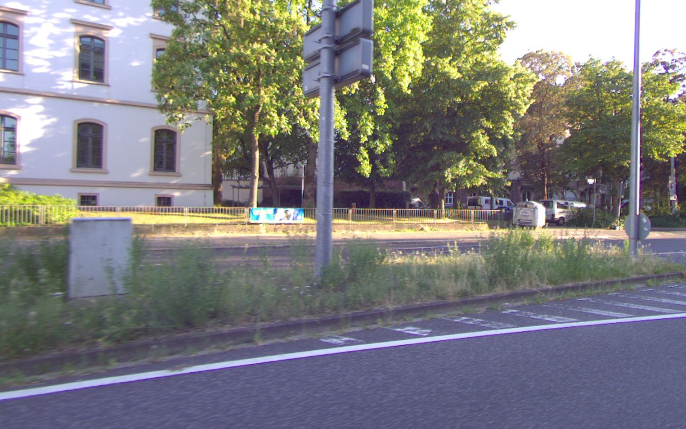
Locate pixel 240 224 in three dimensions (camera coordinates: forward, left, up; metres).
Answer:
(19.73, 4.50, -0.41)

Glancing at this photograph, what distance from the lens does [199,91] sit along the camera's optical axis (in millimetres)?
19829

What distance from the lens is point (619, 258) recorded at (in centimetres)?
873

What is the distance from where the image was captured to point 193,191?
2447 cm

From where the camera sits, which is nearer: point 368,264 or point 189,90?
point 368,264

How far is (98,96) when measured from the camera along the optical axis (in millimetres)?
22175

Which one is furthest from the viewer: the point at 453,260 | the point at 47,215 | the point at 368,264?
the point at 47,215

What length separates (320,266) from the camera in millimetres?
5905

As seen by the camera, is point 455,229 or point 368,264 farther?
point 455,229

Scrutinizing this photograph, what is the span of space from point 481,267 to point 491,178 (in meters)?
20.2

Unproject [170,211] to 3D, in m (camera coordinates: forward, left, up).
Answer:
(20.77, 7.97, 0.13)

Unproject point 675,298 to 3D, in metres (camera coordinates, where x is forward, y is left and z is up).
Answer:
(6.48, -4.93, -1.20)

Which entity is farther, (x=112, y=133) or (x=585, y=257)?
(x=112, y=133)

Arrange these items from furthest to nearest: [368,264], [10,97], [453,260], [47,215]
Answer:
[10,97], [47,215], [453,260], [368,264]

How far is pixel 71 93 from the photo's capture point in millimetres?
21617

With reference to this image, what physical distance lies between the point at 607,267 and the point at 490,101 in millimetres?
19090

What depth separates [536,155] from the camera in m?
47.6

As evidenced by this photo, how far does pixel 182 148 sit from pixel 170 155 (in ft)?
18.8

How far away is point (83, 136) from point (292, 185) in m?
22.4

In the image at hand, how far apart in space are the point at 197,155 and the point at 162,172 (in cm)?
203

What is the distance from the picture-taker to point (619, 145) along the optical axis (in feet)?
92.4

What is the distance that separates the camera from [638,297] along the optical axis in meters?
6.57

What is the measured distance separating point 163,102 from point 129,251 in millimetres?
16548
